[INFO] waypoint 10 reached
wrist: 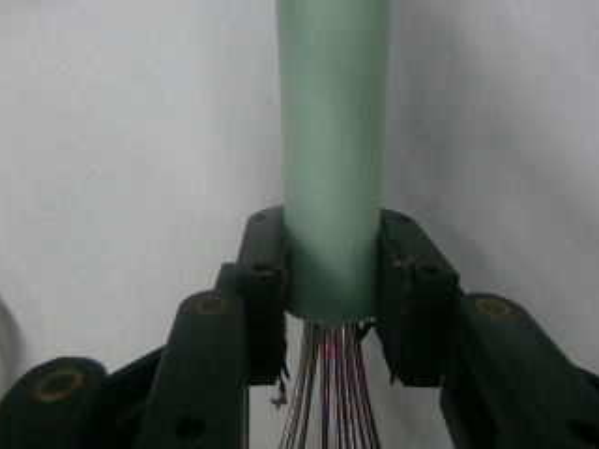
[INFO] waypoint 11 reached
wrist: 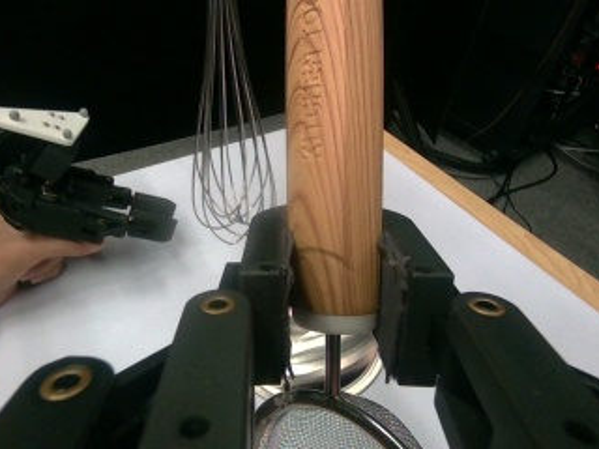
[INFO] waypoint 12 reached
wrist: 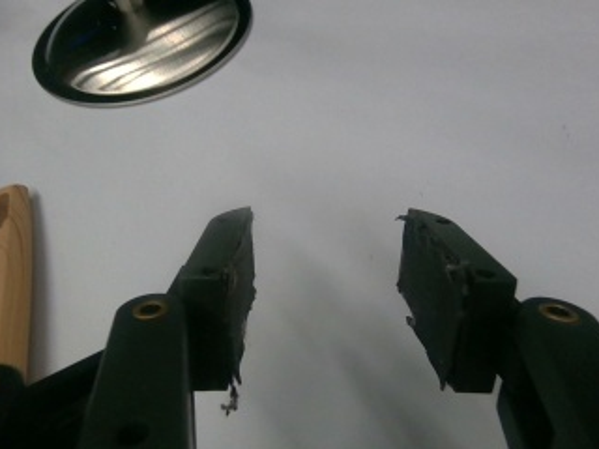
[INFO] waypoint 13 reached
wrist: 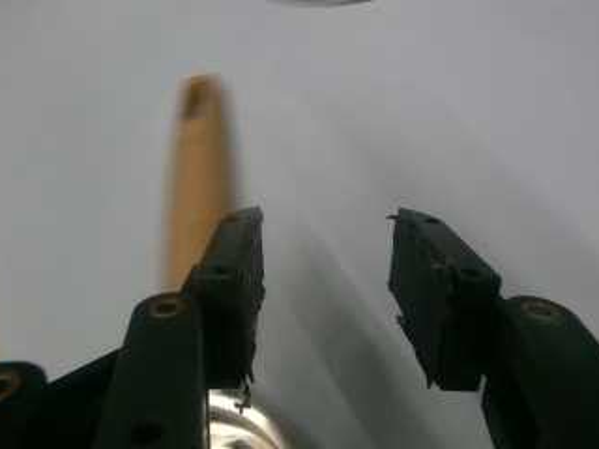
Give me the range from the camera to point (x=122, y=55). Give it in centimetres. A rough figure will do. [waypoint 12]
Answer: 25 cm.
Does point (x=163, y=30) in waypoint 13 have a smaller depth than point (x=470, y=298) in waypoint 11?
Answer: No.
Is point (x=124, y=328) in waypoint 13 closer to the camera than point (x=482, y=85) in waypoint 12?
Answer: Yes.
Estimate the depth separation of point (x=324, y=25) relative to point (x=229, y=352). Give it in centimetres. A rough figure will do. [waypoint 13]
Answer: 12 cm.
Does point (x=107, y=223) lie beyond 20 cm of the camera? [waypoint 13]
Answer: No.
